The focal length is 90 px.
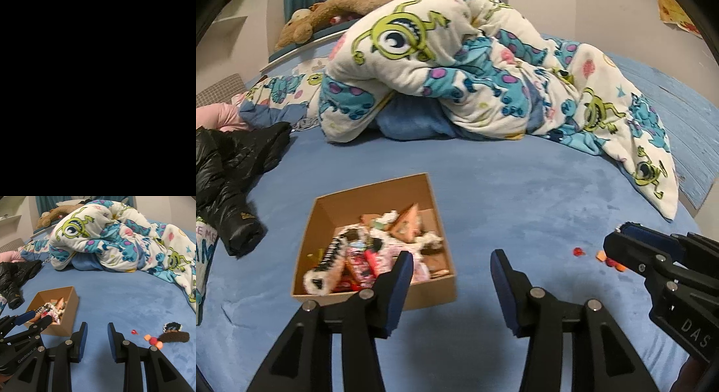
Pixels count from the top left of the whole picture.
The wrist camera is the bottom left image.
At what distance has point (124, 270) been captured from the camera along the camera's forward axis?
20.99 inches

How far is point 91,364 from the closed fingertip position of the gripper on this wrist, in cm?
16.4

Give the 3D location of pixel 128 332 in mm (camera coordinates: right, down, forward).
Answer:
(96, 118, 260)

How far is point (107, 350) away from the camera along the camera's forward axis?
22.6 cm

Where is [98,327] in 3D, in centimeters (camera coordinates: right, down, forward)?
(0.3, 11.1, 28.9)

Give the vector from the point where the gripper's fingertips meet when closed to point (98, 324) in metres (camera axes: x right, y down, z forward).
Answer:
(0.001, 0.058, 0.172)

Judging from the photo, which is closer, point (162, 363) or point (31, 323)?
point (162, 363)

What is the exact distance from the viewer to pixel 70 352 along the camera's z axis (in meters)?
0.07

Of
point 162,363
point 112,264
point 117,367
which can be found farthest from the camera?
point 112,264

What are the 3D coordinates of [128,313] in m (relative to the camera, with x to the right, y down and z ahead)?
(0.109, 0.068, 0.316)

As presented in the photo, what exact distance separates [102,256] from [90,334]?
421 mm

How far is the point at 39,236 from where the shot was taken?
1.00m

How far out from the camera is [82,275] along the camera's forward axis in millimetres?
581

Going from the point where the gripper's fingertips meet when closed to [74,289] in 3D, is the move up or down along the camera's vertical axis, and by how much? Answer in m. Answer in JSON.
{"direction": "up", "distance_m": 0.065}

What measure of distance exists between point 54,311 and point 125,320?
24.3cm

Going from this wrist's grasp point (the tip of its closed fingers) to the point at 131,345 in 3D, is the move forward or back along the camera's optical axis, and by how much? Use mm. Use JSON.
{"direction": "back", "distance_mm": 58}

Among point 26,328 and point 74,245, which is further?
point 74,245

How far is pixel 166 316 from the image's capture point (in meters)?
0.27

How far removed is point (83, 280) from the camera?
0.54 meters

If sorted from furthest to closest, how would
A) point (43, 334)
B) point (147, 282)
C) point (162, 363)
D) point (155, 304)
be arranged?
1. point (147, 282)
2. point (155, 304)
3. point (43, 334)
4. point (162, 363)

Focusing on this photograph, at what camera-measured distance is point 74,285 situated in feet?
1.67

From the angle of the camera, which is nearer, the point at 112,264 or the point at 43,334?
the point at 43,334

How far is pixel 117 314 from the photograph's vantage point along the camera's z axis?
0.32m

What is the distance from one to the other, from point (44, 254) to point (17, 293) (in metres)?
0.71

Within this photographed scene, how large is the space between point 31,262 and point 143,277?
3.547ft

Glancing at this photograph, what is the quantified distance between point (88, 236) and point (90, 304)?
0.38 meters

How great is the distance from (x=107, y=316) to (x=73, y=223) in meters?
0.50
